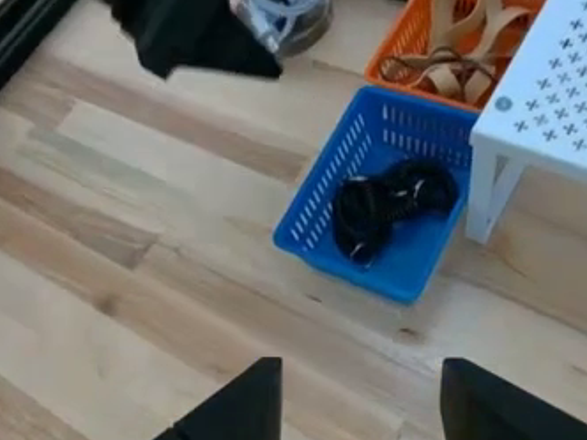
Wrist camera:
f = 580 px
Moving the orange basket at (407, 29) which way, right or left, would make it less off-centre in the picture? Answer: left
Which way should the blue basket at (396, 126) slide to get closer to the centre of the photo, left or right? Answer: left
